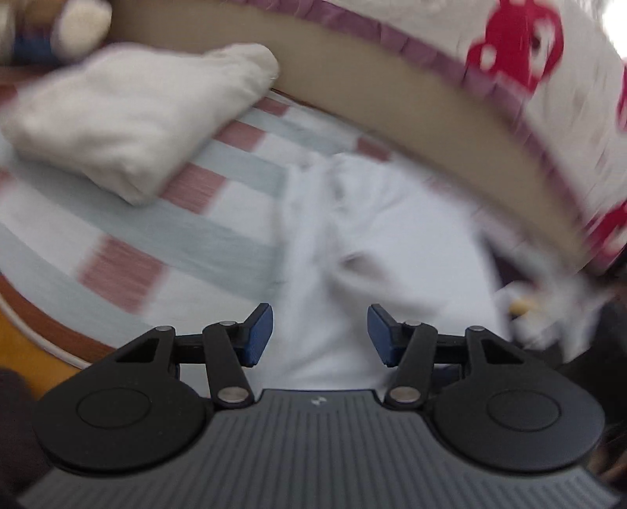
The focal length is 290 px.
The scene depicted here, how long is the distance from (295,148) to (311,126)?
0.301ft

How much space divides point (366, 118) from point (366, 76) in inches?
3.35

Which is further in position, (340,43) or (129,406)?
(340,43)

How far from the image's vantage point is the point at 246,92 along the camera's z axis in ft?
1.257

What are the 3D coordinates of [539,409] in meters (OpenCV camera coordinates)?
(0.052, 0.039, 0.046)

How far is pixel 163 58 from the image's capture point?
0.299 m

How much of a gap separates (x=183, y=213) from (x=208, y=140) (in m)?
0.133

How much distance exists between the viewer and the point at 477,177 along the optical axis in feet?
1.827

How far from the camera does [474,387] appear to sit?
0.198 ft

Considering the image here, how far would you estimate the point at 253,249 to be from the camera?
26.6 cm

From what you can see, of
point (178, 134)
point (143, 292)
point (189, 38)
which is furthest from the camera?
point (189, 38)

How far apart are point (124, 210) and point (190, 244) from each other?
0.252ft

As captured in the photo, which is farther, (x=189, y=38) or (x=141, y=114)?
(x=189, y=38)

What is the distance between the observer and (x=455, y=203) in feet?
1.698

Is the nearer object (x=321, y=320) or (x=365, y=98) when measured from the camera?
(x=321, y=320)

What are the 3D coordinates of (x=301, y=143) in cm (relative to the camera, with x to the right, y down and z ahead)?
(-2.7, -15.3, 42.1)

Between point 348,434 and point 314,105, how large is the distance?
0.571m

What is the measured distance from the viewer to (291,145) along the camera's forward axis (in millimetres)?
405

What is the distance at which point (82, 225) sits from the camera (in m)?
0.200

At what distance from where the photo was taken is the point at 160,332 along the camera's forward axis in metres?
0.085

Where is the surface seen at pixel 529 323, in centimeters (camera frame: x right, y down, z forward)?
(35.1, 13.1, 38.4)

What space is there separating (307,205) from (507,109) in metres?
0.395

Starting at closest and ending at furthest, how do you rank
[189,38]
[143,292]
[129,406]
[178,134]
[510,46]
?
[129,406] → [143,292] → [178,134] → [510,46] → [189,38]
